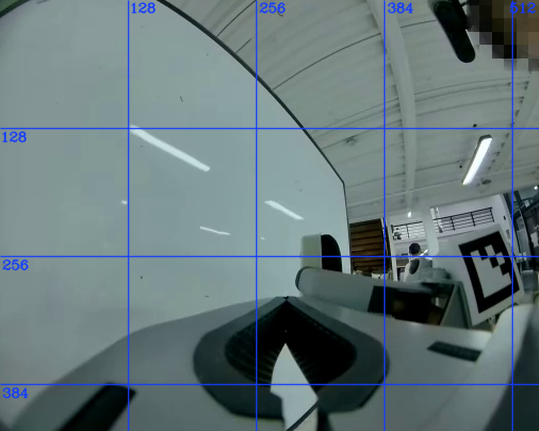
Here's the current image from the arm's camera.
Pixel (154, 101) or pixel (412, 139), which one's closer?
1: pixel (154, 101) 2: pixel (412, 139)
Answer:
1: pixel (154, 101)
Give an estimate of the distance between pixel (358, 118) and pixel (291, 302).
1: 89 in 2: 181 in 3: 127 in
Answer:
1: 89 in
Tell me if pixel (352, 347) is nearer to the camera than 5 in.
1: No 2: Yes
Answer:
2: Yes
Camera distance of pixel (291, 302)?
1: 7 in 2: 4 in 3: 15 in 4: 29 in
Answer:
2: 4 in
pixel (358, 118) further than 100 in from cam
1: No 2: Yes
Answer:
1: No
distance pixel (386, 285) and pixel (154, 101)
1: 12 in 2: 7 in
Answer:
1: 12 in
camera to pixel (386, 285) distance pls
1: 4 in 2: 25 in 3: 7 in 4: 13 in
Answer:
1: 4 in
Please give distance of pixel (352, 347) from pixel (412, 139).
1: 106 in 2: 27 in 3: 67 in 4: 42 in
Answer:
1: 106 in
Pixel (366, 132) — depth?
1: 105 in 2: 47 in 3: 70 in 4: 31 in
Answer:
3: 70 in
